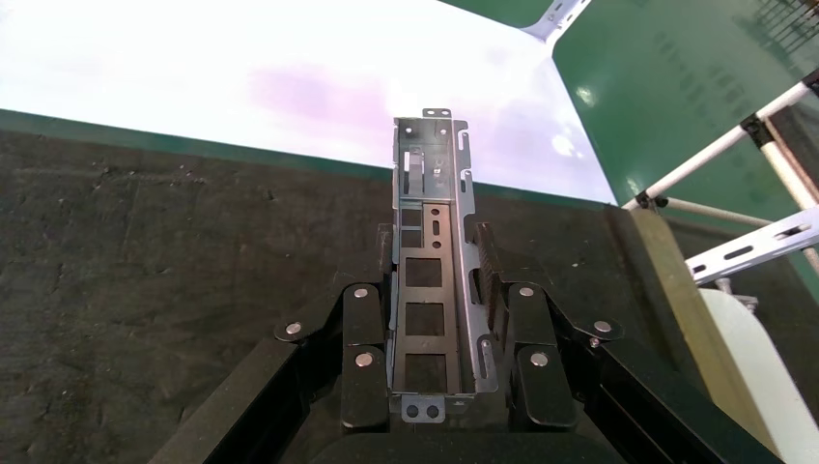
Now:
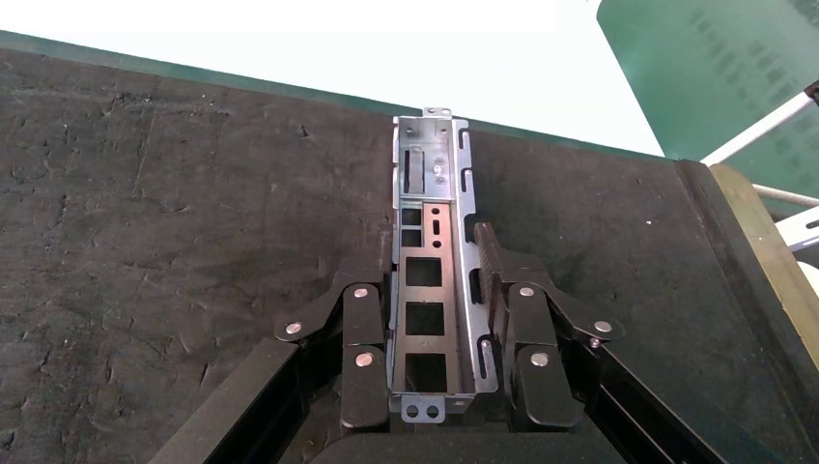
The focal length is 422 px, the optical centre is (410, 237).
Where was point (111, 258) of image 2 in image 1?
[102, 318]
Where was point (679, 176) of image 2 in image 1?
[606, 221]
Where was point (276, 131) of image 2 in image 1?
[245, 197]
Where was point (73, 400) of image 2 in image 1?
[71, 443]
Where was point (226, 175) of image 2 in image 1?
[201, 239]
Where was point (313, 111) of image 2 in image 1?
[278, 176]
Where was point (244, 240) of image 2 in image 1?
[216, 297]
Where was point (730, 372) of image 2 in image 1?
hidden
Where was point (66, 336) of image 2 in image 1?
[64, 388]
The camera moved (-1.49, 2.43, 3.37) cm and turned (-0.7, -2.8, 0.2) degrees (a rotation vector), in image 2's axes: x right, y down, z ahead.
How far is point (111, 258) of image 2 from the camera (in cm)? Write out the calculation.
Match in image 1: (102, 318)
Lens distortion: small
Without the rotation = (102, 318) rotated by (0.7, 2.8, -0.2) degrees = (133, 311)
Disparity in y = 311 − 258 = 53 px
Pixels from centre = 311 − 237 = 74 px
Depth = (focal length × move down − pixels from centre × move ahead) ÷ disparity = (422 × 2.43 − 74 × 3.37) ÷ 53 = (1025.46 − 249.38) ÷ 53 = 776.08 ÷ 53 = 14.6 cm
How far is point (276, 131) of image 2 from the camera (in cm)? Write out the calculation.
Match in image 1: (245, 197)
Lens distortion: small
Without the rotation = (245, 197) rotated by (0.7, 2.8, -0.2) degrees = (268, 193)
Disparity in y = 193 − 131 = 62 px
Pixels from centre = 193 − 237 = -44 px
Depth = (focal length × move down − pixels from centre × move ahead) ÷ disparity = (422 × 2.43 − (-44) × 3.37) ÷ 62 = (1025.46 − (-148.28)) ÷ 62 = 1173.74 ÷ 62 = 18.9 cm
